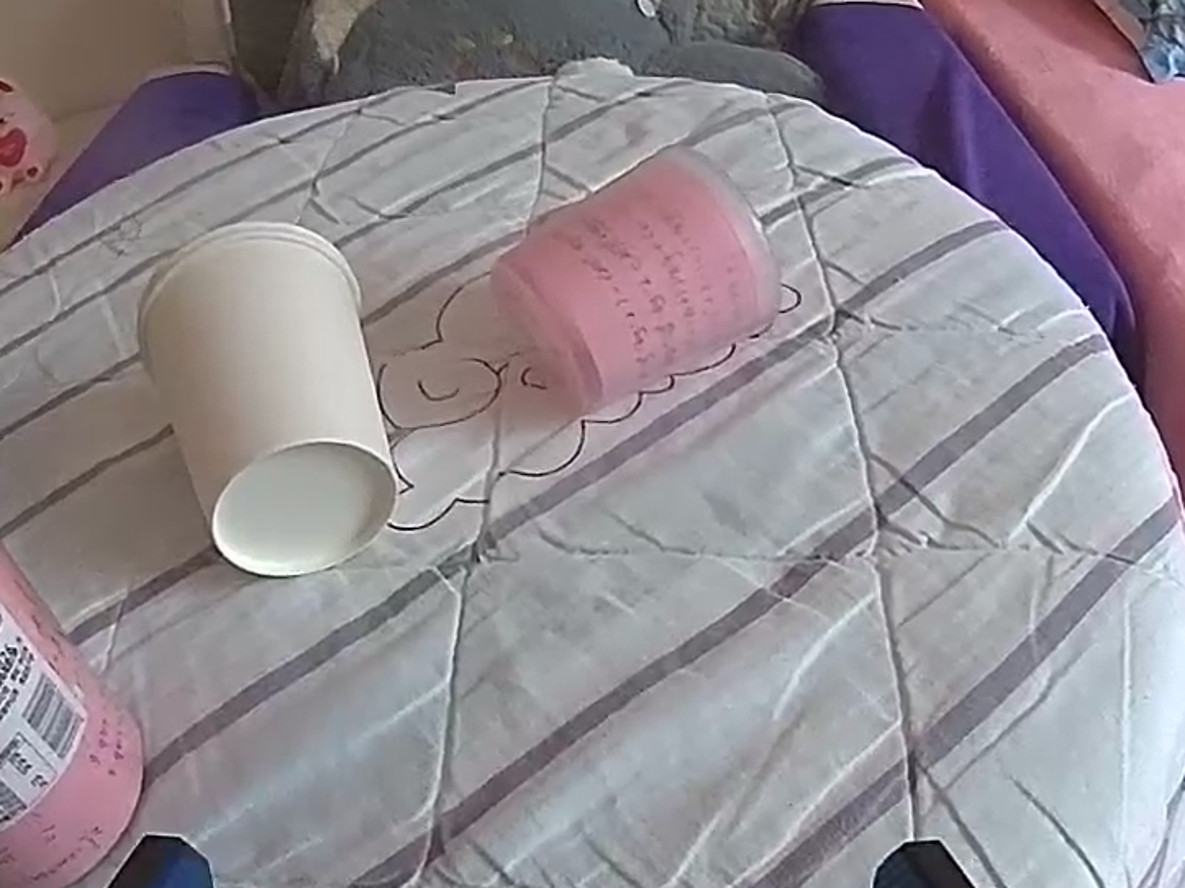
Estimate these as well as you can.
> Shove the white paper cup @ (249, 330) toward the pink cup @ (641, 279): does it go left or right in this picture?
right
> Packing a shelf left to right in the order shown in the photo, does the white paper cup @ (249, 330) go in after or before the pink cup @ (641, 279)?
before
